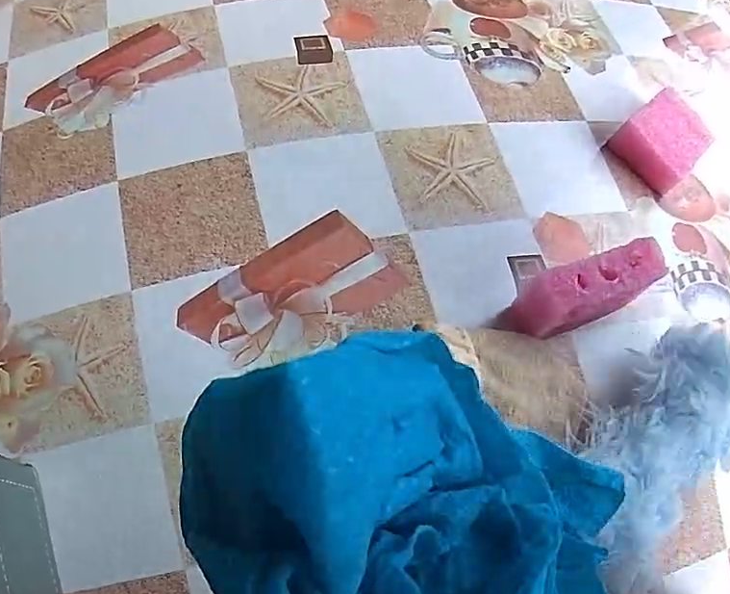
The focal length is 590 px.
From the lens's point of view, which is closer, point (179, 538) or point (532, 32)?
point (179, 538)

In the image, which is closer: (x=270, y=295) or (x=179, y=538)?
(x=179, y=538)

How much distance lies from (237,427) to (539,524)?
5.4 cm

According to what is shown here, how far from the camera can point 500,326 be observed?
0.27 m

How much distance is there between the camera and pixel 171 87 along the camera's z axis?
0.30 metres

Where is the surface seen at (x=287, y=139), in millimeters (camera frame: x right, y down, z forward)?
(-38, -82, 295)

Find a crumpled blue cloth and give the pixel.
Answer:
(387, 528)

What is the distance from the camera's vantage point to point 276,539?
7.6 cm

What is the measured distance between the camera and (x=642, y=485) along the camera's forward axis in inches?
8.41

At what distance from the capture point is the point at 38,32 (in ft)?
1.03

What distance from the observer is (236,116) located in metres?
0.30

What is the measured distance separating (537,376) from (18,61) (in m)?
0.34

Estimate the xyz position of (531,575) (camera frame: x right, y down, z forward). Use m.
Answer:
(0.029, 0.045, 0.088)

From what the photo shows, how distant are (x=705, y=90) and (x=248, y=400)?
431 mm

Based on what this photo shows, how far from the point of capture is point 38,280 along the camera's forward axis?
25.3 cm

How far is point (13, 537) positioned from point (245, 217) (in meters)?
0.17

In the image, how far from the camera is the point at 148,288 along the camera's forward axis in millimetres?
257

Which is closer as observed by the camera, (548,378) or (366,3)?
(548,378)
